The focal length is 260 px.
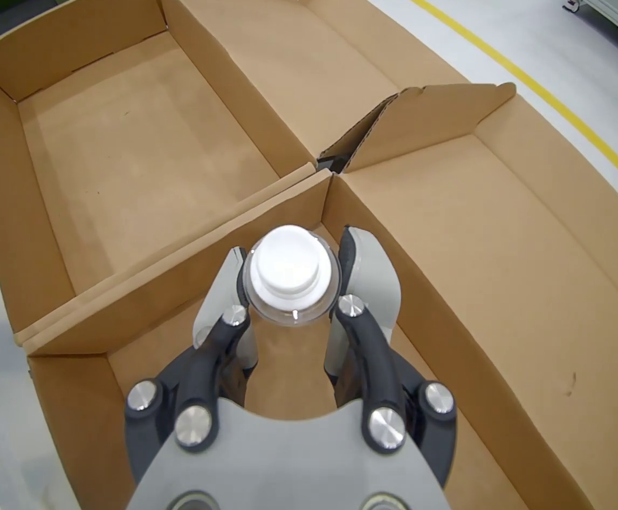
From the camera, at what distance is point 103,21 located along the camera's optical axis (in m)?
0.26

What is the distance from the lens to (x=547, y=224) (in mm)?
238

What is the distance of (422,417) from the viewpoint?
67mm

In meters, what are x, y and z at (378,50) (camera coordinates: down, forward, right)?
(-0.268, 0.323, 0.090)

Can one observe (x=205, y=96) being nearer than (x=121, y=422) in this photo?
No

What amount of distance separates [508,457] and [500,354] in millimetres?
91

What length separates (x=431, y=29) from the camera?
1324 millimetres

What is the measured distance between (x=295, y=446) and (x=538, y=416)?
162 millimetres

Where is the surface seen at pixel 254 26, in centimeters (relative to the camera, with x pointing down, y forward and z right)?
(-23.3, 24.7, -5.6)

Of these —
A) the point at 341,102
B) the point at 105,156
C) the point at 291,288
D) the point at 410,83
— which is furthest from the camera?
the point at 410,83

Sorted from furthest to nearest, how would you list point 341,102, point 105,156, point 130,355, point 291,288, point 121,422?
point 105,156 > point 341,102 > point 130,355 > point 121,422 > point 291,288

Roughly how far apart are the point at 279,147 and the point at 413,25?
1.71 m

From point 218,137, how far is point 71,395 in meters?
0.24

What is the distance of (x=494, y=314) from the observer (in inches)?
6.22

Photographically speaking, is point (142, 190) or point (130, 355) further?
point (142, 190)

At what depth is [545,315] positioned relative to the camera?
17.3 centimetres

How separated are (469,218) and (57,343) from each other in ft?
0.95

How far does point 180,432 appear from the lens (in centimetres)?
5.4

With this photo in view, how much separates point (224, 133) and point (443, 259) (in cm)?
23.6

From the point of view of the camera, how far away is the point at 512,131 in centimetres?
26.3

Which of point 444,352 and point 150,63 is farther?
point 150,63

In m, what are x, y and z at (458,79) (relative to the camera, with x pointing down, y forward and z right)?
(-0.212, 0.298, 0.181)

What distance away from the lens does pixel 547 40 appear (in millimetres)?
1448
